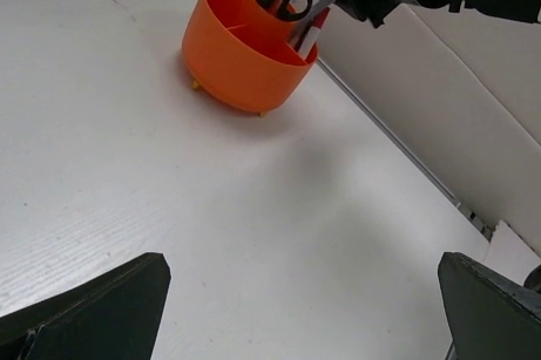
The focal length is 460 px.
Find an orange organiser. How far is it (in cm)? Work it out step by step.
Position in the image: (239, 58)
Endpoints: (193, 12), (296, 87)
Size in pixels = sqrt((296 - 193)^2 + (87 - 12)^2) = 127 px
True size: about 13.8 cm
Depth = focal length * true size / size in pixels = 460 * 13.8 / 127 = 50.0 cm
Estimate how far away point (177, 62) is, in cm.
55.5
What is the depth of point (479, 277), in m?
0.116
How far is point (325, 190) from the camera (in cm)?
57.6
